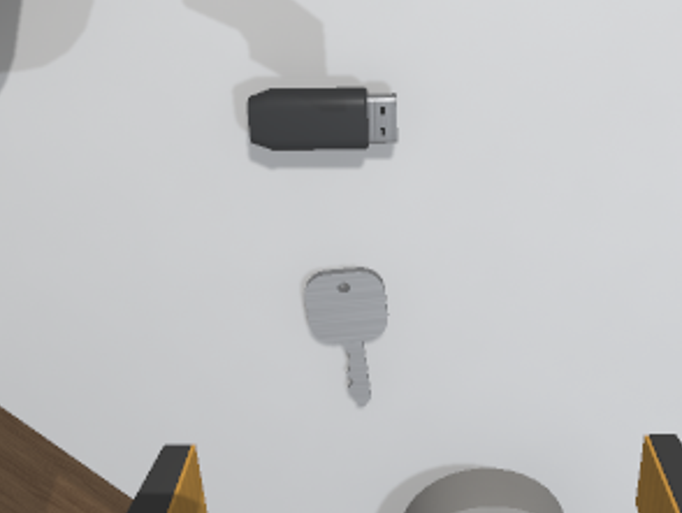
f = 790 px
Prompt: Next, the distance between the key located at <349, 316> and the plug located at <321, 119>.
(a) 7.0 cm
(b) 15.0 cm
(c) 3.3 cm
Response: a

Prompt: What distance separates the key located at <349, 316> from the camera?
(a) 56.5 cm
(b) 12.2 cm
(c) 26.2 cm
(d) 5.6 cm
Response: c

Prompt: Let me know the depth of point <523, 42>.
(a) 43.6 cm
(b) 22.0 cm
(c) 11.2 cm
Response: b

